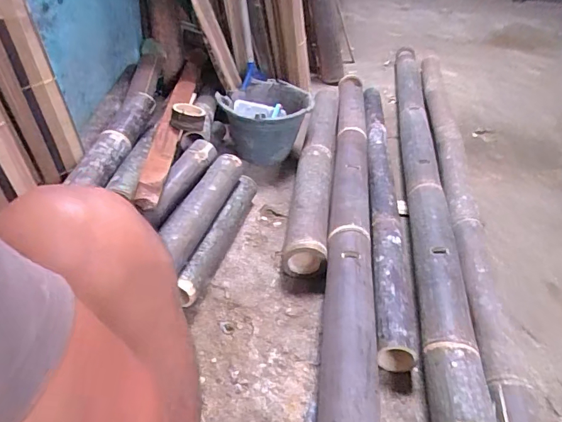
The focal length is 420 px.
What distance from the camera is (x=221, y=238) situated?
0.86 metres

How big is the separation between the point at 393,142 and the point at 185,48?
0.77m

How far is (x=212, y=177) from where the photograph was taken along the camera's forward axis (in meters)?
0.91

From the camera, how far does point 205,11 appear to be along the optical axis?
120.8 cm

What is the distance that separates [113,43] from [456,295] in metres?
1.01

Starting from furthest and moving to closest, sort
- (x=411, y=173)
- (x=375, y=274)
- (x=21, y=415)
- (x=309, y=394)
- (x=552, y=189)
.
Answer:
(x=552, y=189), (x=411, y=173), (x=375, y=274), (x=309, y=394), (x=21, y=415)

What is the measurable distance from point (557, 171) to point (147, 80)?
1.31m

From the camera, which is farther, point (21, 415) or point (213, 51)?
point (213, 51)

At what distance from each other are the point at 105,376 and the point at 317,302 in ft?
1.98

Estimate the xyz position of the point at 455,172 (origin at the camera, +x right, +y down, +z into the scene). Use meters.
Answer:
(0.446, -0.097, 1.080)

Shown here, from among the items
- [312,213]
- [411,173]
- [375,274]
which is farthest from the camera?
[411,173]

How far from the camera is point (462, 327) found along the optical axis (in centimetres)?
69.1

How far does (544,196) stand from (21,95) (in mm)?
1275

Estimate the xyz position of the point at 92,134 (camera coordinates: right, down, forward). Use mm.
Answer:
(-459, -186, 1029)

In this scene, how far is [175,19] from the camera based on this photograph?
1.29 metres

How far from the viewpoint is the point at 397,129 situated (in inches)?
54.12

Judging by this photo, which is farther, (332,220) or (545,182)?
(545,182)

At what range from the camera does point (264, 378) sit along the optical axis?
0.70 m

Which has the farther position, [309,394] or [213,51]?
[213,51]

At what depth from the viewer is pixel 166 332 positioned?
1.153 feet

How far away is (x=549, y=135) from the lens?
55.47 inches

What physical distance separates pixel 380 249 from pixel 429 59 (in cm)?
103.0

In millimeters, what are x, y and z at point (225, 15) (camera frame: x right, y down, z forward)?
(-169, -594, 1287)
